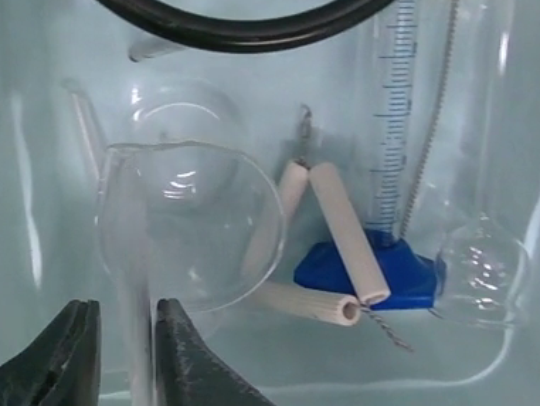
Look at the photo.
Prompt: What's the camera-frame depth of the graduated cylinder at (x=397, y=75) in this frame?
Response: Roughly 9.5 in.

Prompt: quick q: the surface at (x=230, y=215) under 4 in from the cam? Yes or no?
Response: No

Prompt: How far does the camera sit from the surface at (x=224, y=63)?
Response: 9.0 in.

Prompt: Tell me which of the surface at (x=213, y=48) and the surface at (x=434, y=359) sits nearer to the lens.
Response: It's the surface at (x=213, y=48).

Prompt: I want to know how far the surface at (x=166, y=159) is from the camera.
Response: That's 9.1 in.

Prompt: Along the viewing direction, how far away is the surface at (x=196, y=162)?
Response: Its depth is about 9.3 in.

